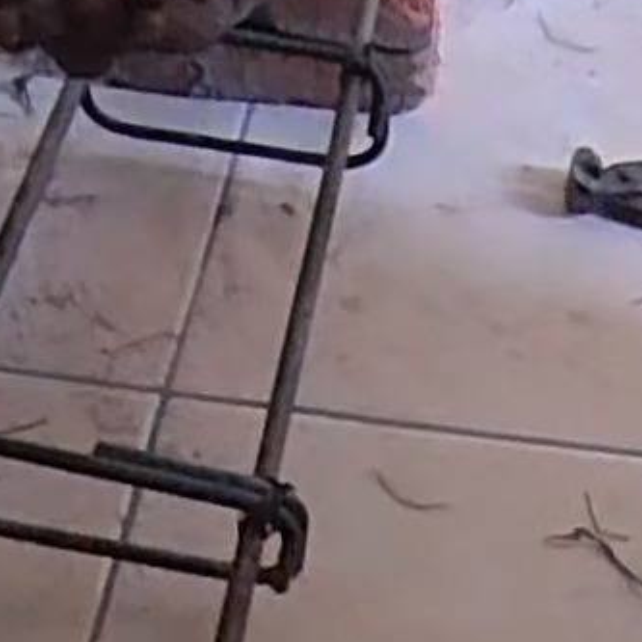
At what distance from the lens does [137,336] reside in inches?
23.82

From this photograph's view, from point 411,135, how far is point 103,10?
352mm

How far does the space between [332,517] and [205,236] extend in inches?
6.50

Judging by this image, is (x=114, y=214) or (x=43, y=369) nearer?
(x=43, y=369)

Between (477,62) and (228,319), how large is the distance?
0.771ft

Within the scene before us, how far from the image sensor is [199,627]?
1.641 feet

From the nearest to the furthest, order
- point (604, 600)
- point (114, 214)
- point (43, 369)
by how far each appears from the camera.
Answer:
point (604, 600)
point (43, 369)
point (114, 214)

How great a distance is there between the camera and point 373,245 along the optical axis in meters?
0.65

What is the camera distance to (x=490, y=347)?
1.999 ft

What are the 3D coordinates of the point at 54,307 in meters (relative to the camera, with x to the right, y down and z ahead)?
(-0.118, -0.006, 0.614)

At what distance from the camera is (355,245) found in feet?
2.12

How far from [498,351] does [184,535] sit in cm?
17.5

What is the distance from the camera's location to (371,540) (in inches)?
21.34

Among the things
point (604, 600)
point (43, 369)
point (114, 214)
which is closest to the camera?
point (604, 600)

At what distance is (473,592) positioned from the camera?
20.88 inches

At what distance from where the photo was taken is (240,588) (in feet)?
1.39

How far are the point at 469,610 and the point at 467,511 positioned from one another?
0.04 m

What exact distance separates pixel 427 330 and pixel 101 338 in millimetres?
144

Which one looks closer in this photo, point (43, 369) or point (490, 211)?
point (43, 369)

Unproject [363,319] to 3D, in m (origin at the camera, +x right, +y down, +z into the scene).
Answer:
(0.019, -0.001, 0.619)

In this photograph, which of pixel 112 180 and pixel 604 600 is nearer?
pixel 604 600

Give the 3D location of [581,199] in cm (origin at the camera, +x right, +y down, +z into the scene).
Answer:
(12.7, -5.9, 65.8)

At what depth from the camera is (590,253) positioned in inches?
25.53
